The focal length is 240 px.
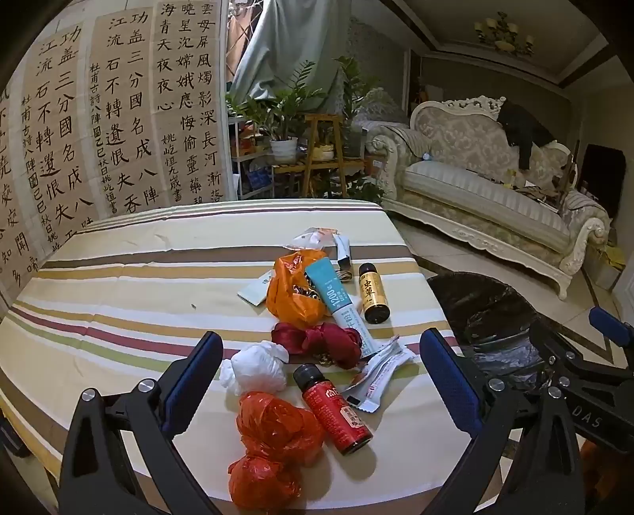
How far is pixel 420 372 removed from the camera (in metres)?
0.172

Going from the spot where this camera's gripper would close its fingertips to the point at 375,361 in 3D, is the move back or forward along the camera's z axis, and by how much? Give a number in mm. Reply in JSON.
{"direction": "forward", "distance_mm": 38}

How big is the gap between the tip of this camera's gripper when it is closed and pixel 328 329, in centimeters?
3.3

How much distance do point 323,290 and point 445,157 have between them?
2.070m

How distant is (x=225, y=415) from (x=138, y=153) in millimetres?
987

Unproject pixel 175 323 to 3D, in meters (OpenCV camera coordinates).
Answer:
(-0.144, 0.057, 0.207)

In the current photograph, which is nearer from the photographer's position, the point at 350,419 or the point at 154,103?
the point at 350,419

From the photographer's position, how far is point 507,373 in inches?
10.41

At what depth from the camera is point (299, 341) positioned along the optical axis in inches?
6.81

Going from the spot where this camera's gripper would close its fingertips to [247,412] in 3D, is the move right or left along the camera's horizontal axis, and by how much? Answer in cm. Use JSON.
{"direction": "left", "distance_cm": 3.9}

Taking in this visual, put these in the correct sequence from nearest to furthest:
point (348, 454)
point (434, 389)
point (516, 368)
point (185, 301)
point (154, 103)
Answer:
point (348, 454)
point (434, 389)
point (185, 301)
point (516, 368)
point (154, 103)

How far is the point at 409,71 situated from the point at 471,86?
1293 mm

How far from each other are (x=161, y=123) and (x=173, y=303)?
88.9 centimetres

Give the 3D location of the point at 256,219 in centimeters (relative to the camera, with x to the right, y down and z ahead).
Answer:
(-10.4, -7.8, 38.7)

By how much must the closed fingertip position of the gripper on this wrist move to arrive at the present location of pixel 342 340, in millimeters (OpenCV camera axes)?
(16, 15, 26)

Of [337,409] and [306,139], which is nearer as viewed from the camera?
[337,409]

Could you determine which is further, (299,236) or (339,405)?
(299,236)

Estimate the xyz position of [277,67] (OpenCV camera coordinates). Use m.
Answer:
(-0.261, -1.231, 1.116)

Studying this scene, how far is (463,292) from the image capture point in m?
0.405

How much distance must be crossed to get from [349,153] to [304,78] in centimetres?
52.7

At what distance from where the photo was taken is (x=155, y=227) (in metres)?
0.374

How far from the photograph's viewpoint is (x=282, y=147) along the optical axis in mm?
1158

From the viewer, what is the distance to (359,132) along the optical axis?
1247 mm

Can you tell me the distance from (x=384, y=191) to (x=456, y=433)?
167.9 centimetres

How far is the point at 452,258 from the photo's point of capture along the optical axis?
4.555 feet

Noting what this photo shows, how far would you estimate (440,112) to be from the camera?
165.0cm

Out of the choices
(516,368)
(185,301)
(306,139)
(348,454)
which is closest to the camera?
(348,454)
